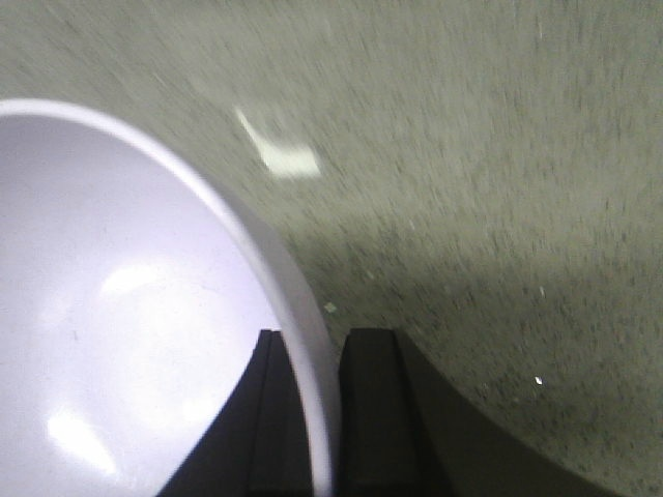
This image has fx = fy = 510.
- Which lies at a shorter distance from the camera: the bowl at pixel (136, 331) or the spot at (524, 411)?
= bowl at pixel (136, 331)
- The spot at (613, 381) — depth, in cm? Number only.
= 28.1
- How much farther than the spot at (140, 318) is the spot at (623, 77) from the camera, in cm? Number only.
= 19.0
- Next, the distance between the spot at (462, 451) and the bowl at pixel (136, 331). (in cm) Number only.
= 12.6
